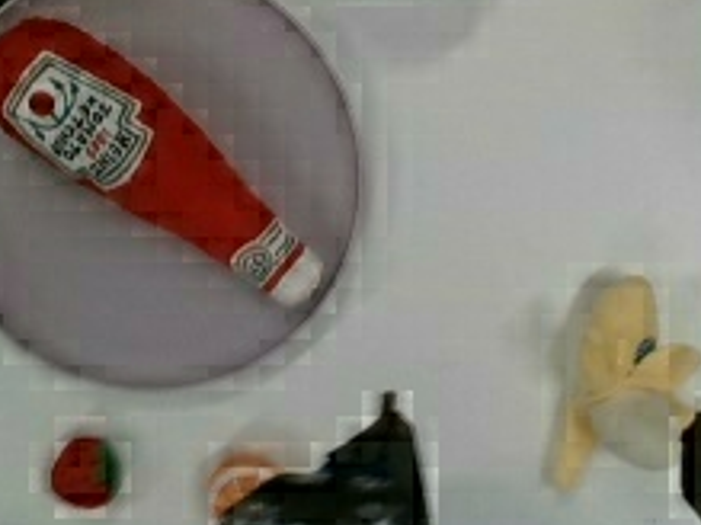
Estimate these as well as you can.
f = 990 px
distance from the desk at [664, 145] to the banana at [616, 376] is roughly 144 mm
The spot at [216, 91] sits 591 mm from the camera.
Going straight from the round grey plate at [24, 289] to the soft red ketchup bottle at [152, 152] covers 121 mm.
Measured in 3D, the distance from the small red strawberry at [84, 472] to the spot at [401, 267] is 222 mm.
